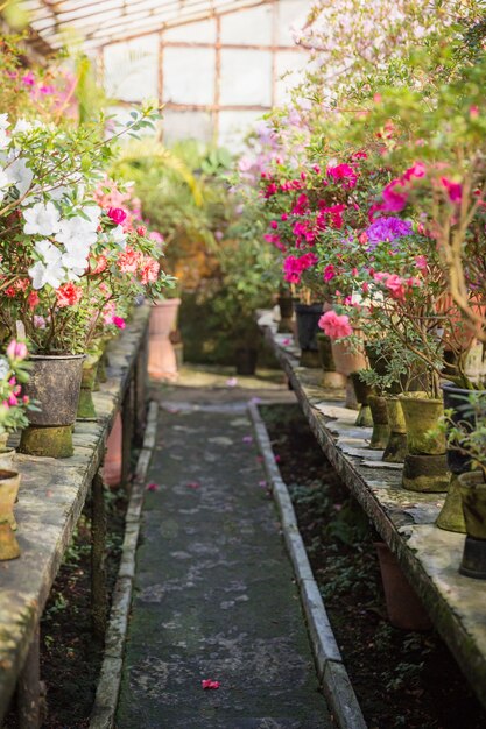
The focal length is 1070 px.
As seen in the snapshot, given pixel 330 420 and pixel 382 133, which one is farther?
pixel 330 420

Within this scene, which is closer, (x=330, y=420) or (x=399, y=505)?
(x=399, y=505)

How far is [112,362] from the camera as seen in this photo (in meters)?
6.75

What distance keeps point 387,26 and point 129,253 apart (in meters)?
2.46

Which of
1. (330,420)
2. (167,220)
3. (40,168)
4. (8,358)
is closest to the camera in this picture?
(8,358)

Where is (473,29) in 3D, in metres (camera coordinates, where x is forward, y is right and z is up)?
(3.81, 0.82, 1.20)

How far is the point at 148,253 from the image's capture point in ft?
13.6

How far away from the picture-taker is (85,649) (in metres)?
4.47

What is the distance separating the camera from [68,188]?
3.46 metres

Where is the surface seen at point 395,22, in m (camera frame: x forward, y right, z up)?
(5.45, 0.78, 1.75)

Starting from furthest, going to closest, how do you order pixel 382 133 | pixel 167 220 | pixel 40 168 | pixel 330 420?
pixel 167 220 > pixel 330 420 > pixel 382 133 > pixel 40 168

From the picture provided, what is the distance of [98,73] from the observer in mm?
11828

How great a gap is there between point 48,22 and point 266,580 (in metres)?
6.41

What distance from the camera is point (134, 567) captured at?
549 centimetres

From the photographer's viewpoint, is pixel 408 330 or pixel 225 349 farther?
pixel 225 349

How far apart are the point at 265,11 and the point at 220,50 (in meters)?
0.71

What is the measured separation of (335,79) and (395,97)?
3.86 metres

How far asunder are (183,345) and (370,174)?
8.29 m

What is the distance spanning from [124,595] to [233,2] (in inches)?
367

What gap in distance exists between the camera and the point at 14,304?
3.93 meters

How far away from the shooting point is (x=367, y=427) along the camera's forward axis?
4.88 m

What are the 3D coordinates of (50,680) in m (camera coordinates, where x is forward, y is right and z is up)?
(4.06, -0.73, -1.20)

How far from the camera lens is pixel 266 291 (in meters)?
12.1
